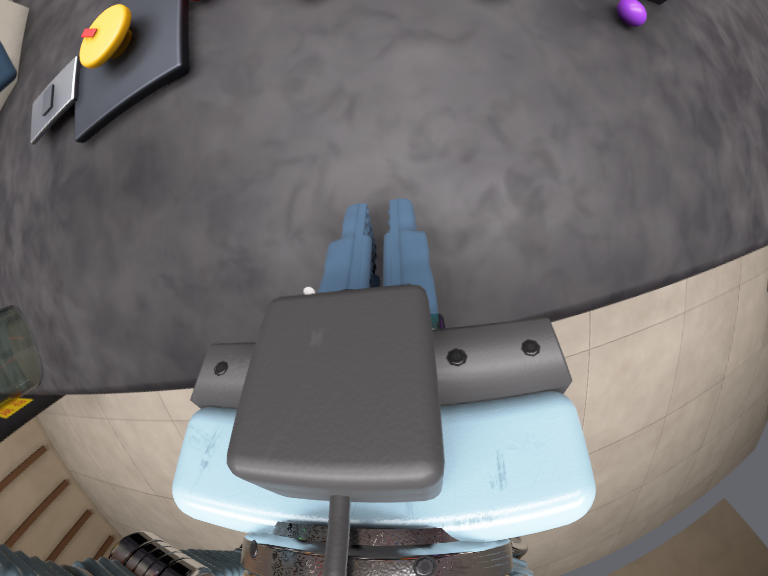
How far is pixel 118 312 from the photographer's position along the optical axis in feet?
0.652

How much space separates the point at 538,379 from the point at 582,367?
1245mm

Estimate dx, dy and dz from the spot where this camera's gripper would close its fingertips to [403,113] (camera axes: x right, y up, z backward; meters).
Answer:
(0.012, 0.071, -0.010)

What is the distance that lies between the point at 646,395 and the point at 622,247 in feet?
4.873

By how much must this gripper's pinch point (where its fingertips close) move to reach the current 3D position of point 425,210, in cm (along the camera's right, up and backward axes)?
(2.5, 1.3, -2.3)

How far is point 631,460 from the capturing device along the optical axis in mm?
1161

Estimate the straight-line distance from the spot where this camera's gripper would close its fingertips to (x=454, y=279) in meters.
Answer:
0.060

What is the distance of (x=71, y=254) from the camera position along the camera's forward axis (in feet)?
0.617

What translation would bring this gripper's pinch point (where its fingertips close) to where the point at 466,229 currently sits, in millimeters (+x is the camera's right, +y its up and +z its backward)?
(49, 3, -25)

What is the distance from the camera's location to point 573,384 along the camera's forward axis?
3.419 ft

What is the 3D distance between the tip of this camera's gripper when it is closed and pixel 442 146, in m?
0.063

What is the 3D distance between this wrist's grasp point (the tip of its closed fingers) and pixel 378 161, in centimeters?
4.5

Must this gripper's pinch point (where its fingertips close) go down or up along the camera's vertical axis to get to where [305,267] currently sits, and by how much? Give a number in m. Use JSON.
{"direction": "down", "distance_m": 0.019}

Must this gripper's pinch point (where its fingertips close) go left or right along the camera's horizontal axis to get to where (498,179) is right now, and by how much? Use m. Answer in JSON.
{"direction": "right", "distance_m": 0.069}

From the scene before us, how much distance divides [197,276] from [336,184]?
11.4 cm

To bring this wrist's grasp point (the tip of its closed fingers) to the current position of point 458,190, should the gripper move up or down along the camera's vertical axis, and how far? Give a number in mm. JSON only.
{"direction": "up", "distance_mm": 25}

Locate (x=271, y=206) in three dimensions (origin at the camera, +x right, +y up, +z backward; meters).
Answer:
(-0.068, 0.050, -0.179)

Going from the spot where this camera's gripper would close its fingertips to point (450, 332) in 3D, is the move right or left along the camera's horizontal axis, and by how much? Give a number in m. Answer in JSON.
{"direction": "right", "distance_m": 0.017}

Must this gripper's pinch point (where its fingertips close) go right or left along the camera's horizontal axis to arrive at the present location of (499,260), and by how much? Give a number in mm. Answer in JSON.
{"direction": "right", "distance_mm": 71}

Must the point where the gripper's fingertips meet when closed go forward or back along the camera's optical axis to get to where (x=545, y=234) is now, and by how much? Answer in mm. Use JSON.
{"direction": "forward", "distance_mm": 24}
